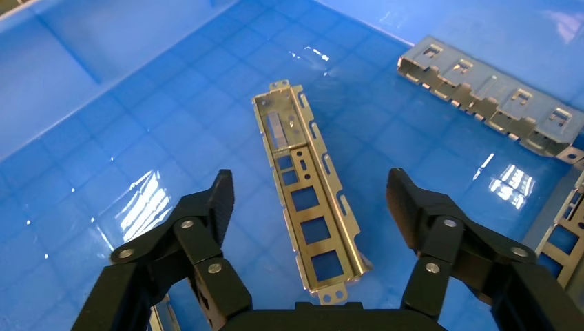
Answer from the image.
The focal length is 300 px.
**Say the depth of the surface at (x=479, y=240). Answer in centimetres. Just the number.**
10.6

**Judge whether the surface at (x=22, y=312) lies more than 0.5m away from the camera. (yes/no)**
No.

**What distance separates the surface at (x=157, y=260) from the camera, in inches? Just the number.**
4.1

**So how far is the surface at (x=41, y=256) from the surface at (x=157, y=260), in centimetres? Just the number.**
19.7

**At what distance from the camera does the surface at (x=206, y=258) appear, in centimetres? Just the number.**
9.5

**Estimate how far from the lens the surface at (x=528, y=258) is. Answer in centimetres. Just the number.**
9.6

